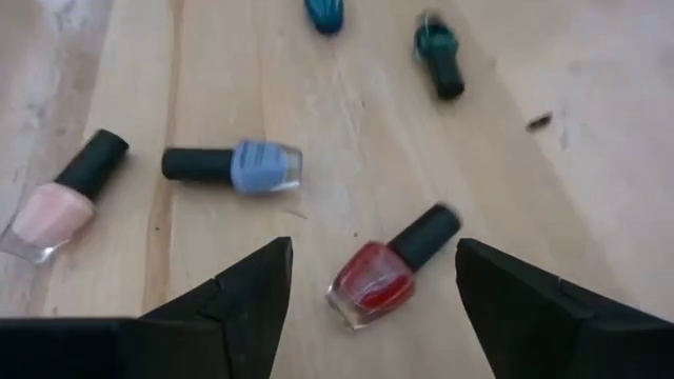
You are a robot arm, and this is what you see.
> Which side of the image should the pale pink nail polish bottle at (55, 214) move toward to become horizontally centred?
right
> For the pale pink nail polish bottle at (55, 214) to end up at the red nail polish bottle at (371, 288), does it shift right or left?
right
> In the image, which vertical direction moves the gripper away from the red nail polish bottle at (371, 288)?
up
